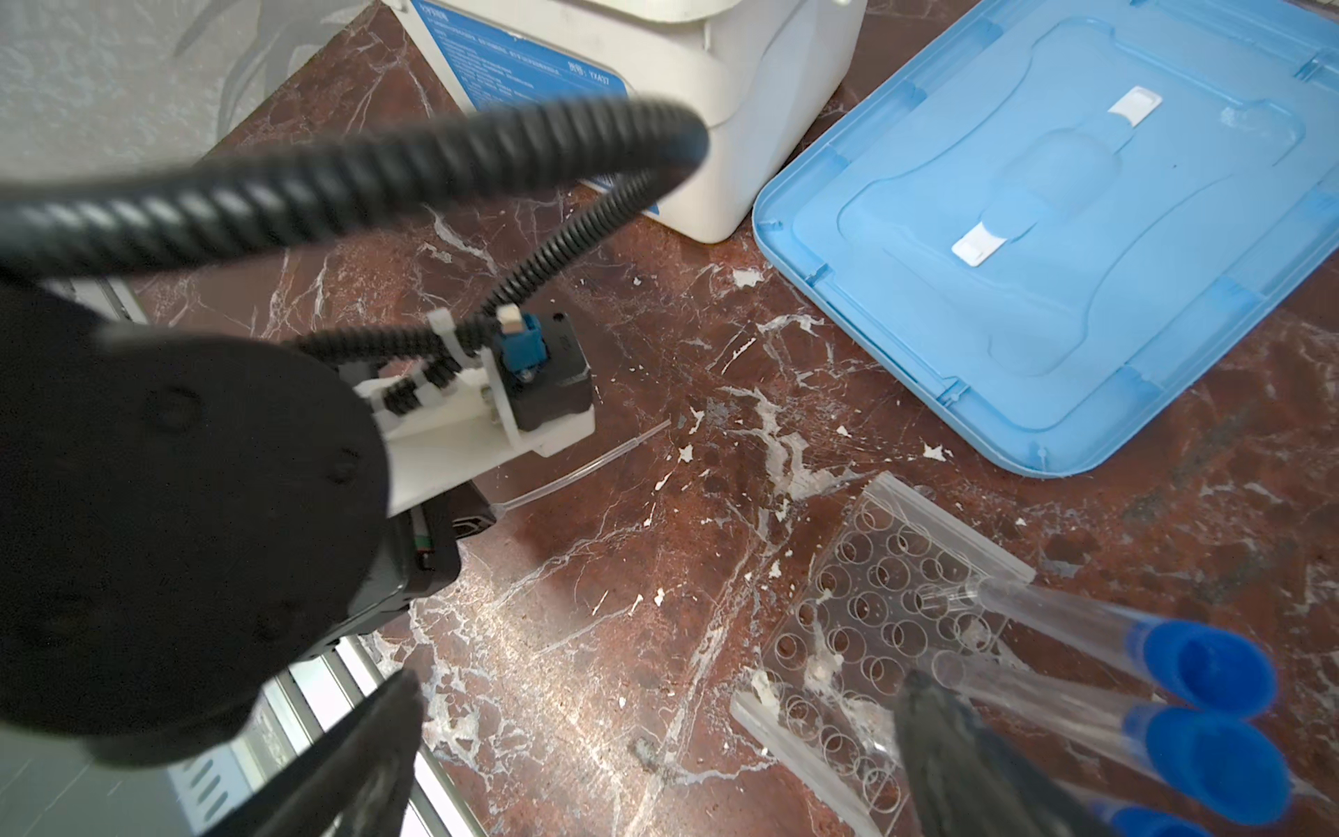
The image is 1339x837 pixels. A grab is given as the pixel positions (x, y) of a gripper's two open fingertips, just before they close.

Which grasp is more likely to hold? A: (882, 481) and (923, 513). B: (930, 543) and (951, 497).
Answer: B

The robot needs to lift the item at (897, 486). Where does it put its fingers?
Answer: [[932, 550], [960, 499]]

